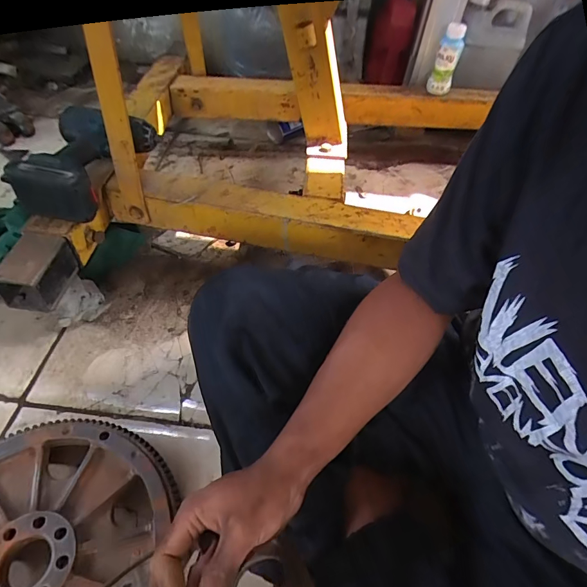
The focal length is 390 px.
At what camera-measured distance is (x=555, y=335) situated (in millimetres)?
272

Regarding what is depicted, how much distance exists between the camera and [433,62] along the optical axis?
2.987ft

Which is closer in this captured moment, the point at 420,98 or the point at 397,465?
the point at 397,465

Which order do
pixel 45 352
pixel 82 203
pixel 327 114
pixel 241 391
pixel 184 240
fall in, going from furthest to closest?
pixel 184 240, pixel 327 114, pixel 45 352, pixel 82 203, pixel 241 391

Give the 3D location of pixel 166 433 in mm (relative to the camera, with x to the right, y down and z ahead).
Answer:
(-179, 199, 552)

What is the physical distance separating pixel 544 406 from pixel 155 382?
0.52m

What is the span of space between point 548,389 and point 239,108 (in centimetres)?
78.6

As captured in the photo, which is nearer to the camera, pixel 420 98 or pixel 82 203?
pixel 82 203

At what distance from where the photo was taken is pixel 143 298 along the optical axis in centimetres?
71.3

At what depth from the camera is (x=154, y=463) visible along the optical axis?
1.601 feet

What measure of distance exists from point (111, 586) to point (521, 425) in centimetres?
43.1

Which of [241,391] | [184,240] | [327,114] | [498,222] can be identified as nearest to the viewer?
[498,222]

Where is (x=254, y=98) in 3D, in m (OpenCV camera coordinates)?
(-0.081, -0.409, 0.828)

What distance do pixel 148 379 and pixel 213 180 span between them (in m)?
0.53

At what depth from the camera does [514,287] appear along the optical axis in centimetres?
29.5

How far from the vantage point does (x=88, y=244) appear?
62.5 cm

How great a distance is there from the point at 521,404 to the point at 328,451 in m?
0.17

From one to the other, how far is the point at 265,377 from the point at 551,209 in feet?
0.93

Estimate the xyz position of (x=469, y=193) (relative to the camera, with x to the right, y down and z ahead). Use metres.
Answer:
(0.139, -0.079, 0.311)

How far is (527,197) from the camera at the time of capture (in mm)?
263

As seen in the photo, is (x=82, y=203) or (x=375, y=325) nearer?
(x=375, y=325)

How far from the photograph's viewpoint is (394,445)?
1.441 ft

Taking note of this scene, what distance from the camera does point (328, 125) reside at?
735 millimetres
